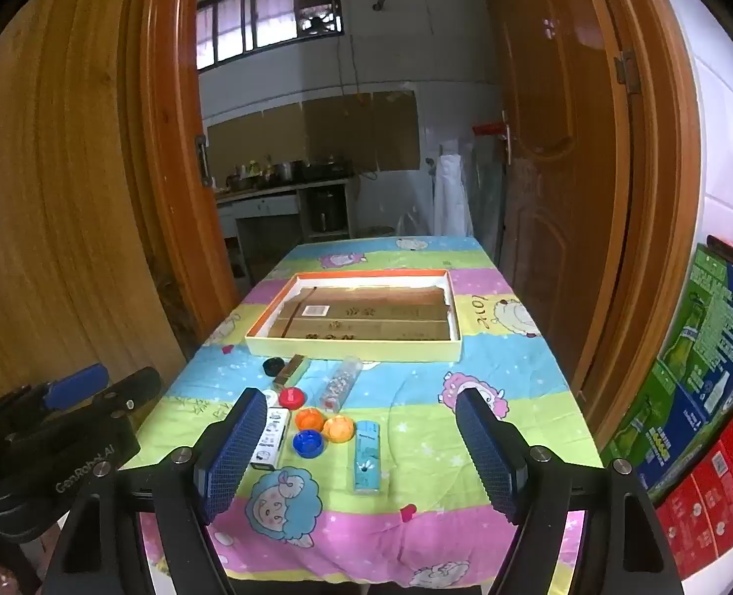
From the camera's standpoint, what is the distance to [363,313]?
0.492 m

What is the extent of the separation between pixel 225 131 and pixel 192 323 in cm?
246.6

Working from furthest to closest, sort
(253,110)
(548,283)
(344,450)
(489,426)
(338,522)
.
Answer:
(253,110)
(548,283)
(344,450)
(338,522)
(489,426)

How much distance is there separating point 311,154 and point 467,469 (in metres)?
2.462

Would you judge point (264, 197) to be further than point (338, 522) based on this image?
Yes

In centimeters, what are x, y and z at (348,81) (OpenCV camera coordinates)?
(-13.6, -171.0, 196.9)

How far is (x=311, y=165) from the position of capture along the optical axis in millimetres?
1882

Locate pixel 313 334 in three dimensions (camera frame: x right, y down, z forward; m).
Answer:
(-0.081, 0.056, 0.460)

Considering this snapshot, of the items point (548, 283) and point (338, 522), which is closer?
point (338, 522)

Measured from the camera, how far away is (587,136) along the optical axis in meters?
0.505

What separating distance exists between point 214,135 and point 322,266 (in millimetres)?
2362

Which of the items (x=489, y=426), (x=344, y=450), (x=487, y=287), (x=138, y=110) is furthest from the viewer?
(x=487, y=287)

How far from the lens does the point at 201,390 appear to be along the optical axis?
0.359m

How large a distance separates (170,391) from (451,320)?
0.432 metres

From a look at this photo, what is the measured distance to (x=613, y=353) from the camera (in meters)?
0.539

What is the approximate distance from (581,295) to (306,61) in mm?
2501

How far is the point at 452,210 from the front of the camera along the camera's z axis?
1.654 metres

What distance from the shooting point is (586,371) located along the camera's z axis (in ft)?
2.155

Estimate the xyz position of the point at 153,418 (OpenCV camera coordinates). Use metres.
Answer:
(-0.283, 0.157, 0.309)

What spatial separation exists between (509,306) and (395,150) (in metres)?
2.076

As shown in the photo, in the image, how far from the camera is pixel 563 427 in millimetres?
257

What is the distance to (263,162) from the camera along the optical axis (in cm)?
229.3

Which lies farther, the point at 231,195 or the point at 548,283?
the point at 231,195
